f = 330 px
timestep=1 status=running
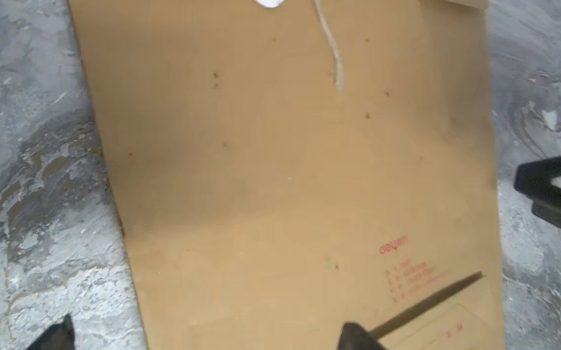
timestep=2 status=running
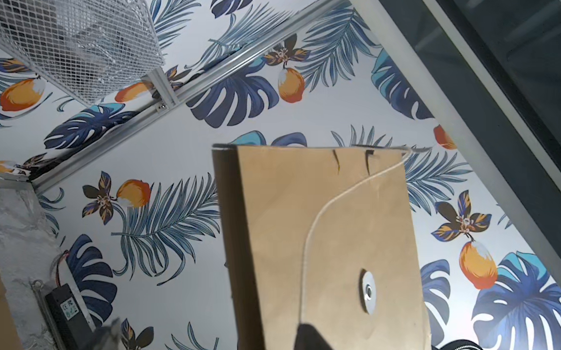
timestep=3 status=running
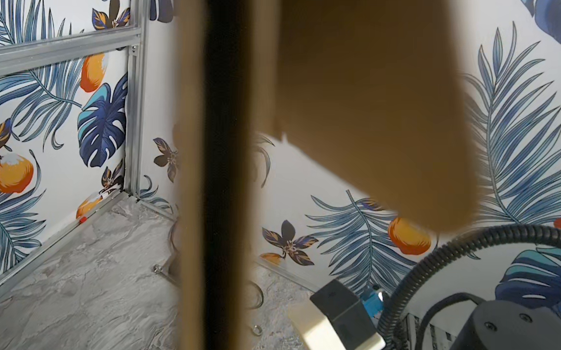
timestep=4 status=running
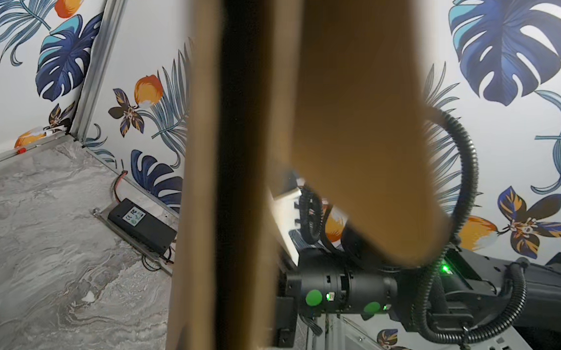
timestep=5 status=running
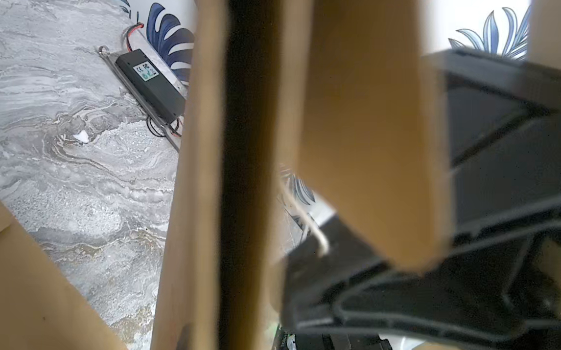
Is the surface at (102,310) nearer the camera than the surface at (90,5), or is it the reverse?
The surface at (102,310)
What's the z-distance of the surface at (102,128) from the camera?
438 millimetres
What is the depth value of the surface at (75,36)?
479 millimetres
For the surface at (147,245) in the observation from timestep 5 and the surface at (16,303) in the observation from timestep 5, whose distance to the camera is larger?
The surface at (147,245) in the observation from timestep 5
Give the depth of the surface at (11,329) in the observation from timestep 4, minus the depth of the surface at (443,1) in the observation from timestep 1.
100 millimetres
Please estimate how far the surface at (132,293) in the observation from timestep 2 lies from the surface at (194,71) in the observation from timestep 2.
544 millimetres
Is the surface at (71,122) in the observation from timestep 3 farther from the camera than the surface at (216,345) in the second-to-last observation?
Yep
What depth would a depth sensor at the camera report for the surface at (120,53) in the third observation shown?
678 millimetres
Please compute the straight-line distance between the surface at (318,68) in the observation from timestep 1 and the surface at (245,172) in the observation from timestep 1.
87 millimetres
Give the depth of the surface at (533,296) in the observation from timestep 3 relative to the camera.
704 millimetres
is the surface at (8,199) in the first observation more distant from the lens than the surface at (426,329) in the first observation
Nope
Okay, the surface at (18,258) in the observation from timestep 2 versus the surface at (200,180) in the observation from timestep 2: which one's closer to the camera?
The surface at (18,258) in the observation from timestep 2
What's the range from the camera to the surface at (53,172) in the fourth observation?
637 millimetres
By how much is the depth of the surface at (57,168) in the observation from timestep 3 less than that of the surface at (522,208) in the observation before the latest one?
100 millimetres
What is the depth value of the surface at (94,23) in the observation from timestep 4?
678 millimetres
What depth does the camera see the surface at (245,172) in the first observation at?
196 millimetres
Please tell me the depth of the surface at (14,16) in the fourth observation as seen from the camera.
464 millimetres
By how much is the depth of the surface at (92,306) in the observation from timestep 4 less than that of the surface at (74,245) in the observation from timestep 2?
268 millimetres
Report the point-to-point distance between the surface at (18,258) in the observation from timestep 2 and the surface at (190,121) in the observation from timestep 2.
483 millimetres
